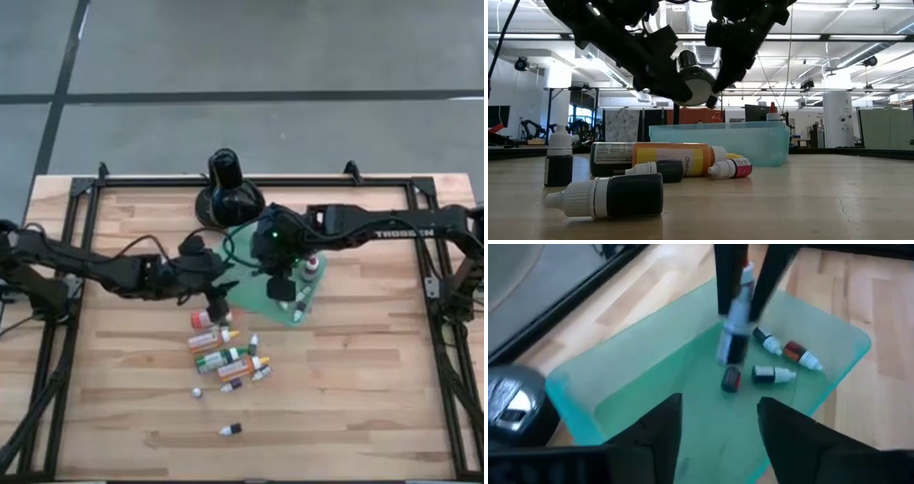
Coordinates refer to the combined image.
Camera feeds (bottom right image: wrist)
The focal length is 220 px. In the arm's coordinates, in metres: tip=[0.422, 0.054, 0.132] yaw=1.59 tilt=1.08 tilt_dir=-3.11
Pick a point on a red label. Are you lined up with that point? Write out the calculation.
Red label: pixel (796, 353)
Going straight down, the gripper lands at: (715, 474)
Gap right in the image ~ 0.100 m
Gap up in the image ~ 0.126 m
Image right, in the arm's axes = (cos(yaw), sin(yaw)) = (cos(1.59), sin(1.59)) = (-0.019, 1.000)
Image up, in the arm's axes = (-sin(yaw), cos(yaw)) = (-1.000, -0.019)
Move = gap right * image right + gap up * image up = 0.100 * (-0.019, 1.000) + 0.126 * (-1.000, -0.019) = (-0.128, 0.098) m
Target = tip + move = (0.422, 0.054) + (-0.128, 0.098) = (0.294, 0.152) m
Length of the move = sqrt((-0.128)**2 + 0.098**2) = 0.161 m
Lined up (within 0.02 m)? 0.161 >= 0.02, so no
